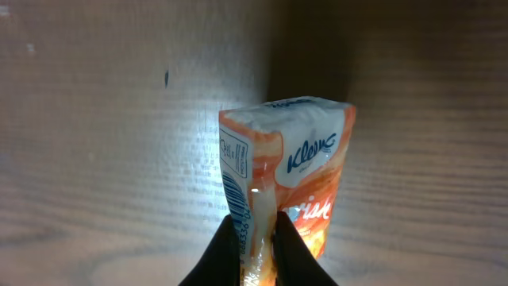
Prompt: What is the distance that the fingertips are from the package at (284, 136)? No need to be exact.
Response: I'd put it at 4 centimeters.

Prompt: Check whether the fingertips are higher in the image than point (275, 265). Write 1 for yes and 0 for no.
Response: 1.

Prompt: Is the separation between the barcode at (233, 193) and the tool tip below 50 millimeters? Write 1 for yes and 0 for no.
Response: 1

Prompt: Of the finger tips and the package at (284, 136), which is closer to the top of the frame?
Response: The package at (284, 136) is nearer the top of the frame than the finger tips.

